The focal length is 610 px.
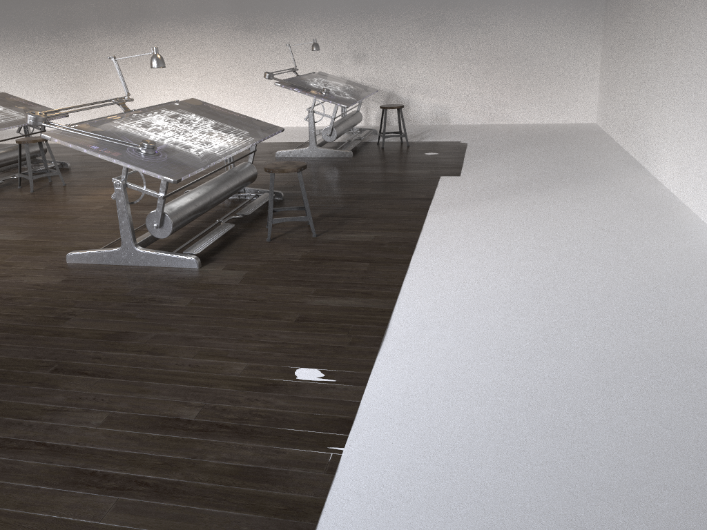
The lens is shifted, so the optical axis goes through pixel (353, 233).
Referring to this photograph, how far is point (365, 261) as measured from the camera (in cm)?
396

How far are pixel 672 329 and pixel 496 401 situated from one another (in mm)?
1105

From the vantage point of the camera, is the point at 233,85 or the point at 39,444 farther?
the point at 233,85

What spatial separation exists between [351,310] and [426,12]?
23.2ft

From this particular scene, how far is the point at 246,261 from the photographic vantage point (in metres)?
4.07

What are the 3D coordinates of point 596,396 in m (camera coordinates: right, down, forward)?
(0.96, 0.65, 2.42)

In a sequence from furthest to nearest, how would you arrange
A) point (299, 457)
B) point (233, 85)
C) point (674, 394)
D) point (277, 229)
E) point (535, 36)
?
point (233, 85)
point (535, 36)
point (277, 229)
point (674, 394)
point (299, 457)

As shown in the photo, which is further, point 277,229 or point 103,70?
point 103,70

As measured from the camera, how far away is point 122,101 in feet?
15.3

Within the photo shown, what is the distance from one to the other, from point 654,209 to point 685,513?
343cm

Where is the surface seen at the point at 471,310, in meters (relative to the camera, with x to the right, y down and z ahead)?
(0.62, 0.41, 3.21)

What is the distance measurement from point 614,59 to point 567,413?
22.3 feet

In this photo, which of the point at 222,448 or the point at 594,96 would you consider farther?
the point at 594,96

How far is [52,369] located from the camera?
280 centimetres

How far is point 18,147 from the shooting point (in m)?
6.37

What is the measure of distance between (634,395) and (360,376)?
1105 millimetres

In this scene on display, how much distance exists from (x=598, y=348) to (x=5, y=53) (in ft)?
37.8

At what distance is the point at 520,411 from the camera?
2350 millimetres

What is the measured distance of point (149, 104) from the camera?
10.6 m

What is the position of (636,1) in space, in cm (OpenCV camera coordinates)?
(313, -256, 674)

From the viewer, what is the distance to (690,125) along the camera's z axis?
4817 mm

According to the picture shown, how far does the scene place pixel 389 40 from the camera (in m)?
9.42

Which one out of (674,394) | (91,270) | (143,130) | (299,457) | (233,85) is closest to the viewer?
(299,457)
